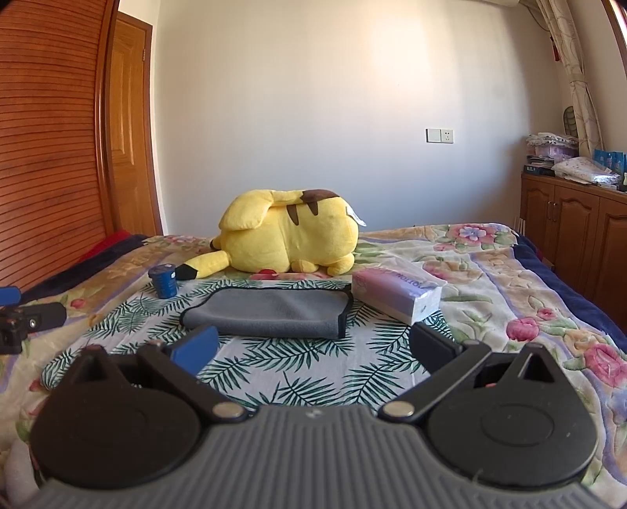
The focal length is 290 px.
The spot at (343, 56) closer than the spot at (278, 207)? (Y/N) N
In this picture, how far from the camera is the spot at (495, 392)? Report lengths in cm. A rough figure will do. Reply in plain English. 5 centimetres, roughly.
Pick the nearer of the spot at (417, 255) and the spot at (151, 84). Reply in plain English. Looks like the spot at (417, 255).
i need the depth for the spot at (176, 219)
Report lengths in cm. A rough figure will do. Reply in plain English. I'd say 192 centimetres.
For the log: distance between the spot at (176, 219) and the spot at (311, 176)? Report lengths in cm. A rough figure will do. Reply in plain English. It comes to 103 centimetres.
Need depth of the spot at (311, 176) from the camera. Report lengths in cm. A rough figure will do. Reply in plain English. Somewhere near 169 centimetres.
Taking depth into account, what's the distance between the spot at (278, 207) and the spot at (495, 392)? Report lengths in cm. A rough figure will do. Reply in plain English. Approximately 74 centimetres.
